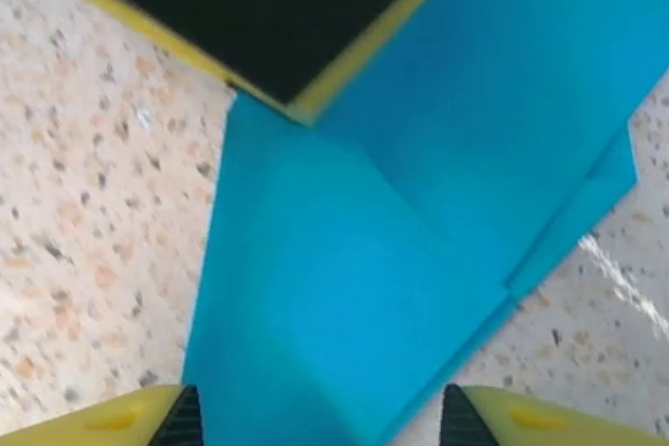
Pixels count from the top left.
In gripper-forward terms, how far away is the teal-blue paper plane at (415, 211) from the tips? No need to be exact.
Something like 6 cm.

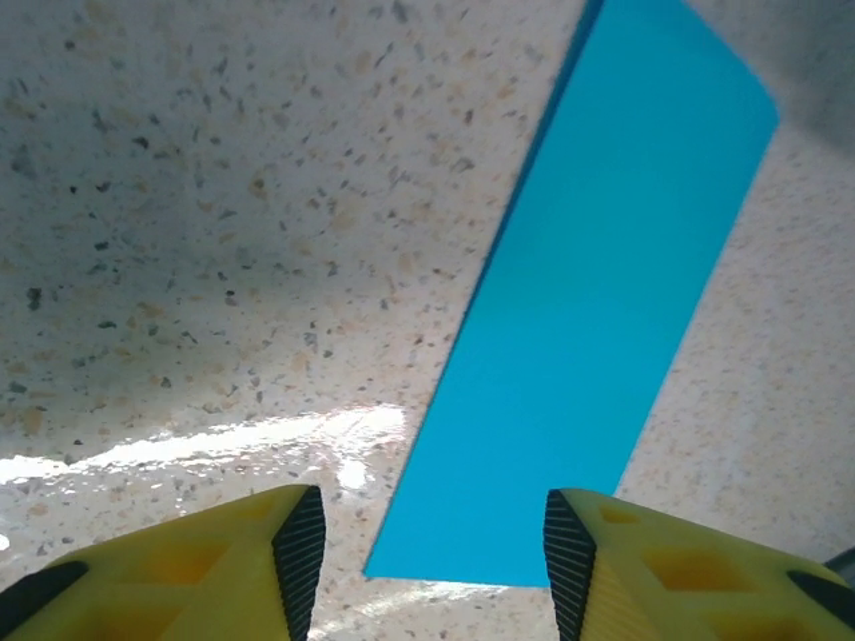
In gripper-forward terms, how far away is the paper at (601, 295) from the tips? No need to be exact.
Something like 9 cm.

